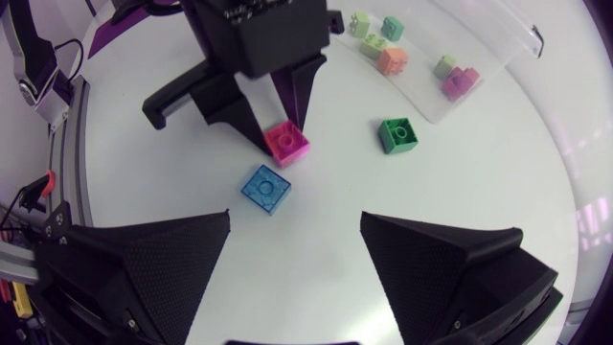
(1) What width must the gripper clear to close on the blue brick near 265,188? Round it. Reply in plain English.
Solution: I'd estimate 3 cm.
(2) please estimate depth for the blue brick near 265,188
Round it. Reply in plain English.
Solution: Estimated at 18 cm.
